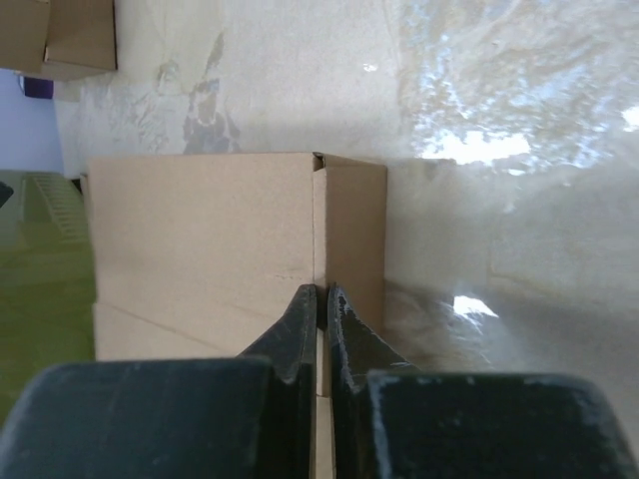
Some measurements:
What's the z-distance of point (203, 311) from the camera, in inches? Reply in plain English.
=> The estimated depth of point (203, 311) from the camera is 7.5 inches.
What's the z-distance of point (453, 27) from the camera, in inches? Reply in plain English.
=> The estimated depth of point (453, 27) from the camera is 5.7 inches.
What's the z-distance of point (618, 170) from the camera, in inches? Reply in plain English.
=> The estimated depth of point (618, 170) from the camera is 4.5 inches.
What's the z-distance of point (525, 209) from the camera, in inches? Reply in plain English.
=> The estimated depth of point (525, 209) from the camera is 5.3 inches.
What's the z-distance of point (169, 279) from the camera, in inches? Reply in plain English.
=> The estimated depth of point (169, 279) from the camera is 8.1 inches.
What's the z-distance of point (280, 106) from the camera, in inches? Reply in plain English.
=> The estimated depth of point (280, 106) from the camera is 8.9 inches.
